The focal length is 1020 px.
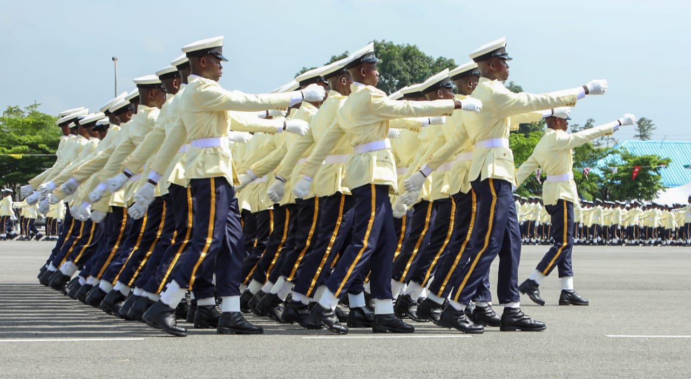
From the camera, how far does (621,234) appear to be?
1602 inches

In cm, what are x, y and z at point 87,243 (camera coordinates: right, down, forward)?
(-302, 64, 1197)

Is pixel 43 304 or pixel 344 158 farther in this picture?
pixel 43 304

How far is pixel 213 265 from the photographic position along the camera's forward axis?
7.80 meters

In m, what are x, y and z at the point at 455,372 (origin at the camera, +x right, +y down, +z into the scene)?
(0.62, 1.02, 5.71)

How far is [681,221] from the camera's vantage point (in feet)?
136

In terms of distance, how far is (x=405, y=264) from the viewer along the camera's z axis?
376 inches

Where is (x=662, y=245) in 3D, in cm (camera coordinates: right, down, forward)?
(1240, 220, 3997)

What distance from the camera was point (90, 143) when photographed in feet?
41.3

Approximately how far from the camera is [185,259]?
731 centimetres

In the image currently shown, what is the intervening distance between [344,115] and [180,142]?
1.28m

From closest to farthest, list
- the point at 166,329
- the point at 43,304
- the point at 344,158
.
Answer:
the point at 166,329
the point at 344,158
the point at 43,304

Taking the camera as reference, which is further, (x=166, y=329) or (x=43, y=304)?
(x=43, y=304)

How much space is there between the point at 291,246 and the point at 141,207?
1916mm

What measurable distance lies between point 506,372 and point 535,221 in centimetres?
3546

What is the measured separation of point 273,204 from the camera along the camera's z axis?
9.74 m

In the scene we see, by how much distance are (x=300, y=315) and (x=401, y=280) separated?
1.52 m

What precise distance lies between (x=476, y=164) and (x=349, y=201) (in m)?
1.13

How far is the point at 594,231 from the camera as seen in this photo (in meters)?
40.6

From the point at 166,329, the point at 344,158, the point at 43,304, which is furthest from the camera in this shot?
the point at 43,304

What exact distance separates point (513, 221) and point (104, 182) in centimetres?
366

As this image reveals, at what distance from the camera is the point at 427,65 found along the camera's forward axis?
57219 millimetres
